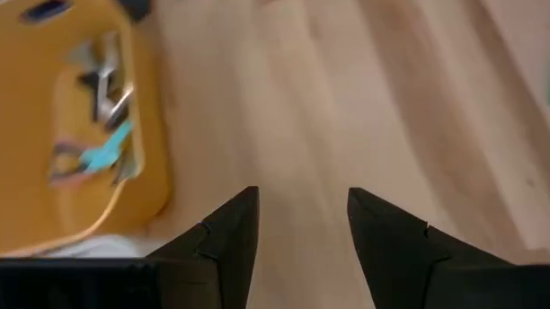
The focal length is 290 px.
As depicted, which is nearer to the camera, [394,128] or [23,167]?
[394,128]

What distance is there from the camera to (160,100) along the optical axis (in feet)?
0.89

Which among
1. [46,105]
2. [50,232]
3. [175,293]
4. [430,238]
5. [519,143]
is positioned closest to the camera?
[175,293]

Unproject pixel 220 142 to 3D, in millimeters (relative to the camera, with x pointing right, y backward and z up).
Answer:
(-47, -250, 10)

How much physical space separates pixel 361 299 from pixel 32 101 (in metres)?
0.34

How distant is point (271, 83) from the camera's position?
9.86 inches

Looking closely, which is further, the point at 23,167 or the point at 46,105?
the point at 46,105

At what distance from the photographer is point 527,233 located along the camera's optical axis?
18.5 cm

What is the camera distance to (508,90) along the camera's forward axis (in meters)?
0.20

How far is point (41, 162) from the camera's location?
271 millimetres

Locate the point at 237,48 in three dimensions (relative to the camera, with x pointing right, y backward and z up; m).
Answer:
(-0.034, -0.265, 0.096)

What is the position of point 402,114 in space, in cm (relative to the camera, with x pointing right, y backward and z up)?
(9.7, -22.0, 3.0)

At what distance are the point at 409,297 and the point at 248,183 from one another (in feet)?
0.59

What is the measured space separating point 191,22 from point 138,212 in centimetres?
18.7

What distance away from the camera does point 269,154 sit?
23.8 cm

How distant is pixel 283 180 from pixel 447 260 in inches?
6.91

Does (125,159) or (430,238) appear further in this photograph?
(125,159)

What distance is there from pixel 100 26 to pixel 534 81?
1.163 feet

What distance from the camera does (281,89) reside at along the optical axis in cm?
24.7

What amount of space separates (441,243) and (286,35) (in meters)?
0.23

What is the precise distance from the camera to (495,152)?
19.9 centimetres

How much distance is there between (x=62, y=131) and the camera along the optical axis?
0.938 feet

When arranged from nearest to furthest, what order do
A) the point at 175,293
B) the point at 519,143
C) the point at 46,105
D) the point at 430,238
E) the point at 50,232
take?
the point at 175,293 → the point at 430,238 → the point at 519,143 → the point at 50,232 → the point at 46,105
